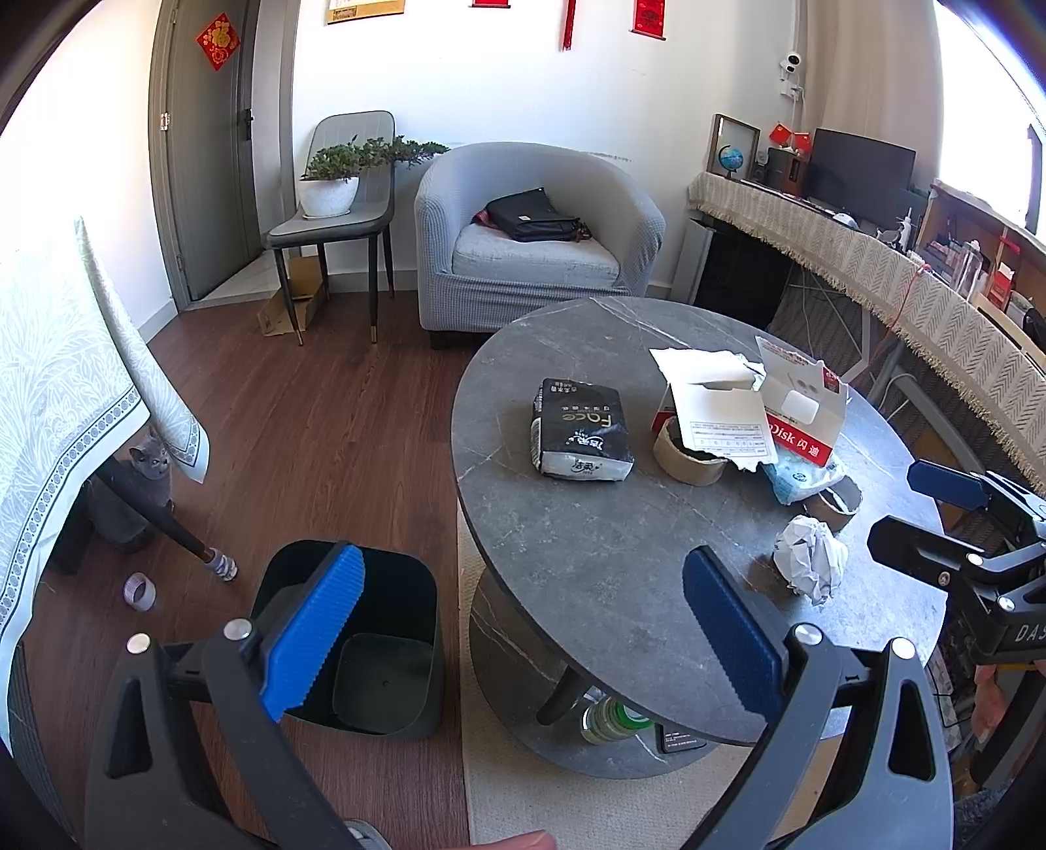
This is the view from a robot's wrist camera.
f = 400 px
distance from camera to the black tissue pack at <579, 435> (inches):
9.0
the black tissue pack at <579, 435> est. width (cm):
5.9
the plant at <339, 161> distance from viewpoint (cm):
92.5
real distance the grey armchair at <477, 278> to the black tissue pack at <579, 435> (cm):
94.5
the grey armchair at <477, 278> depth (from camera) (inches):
41.6
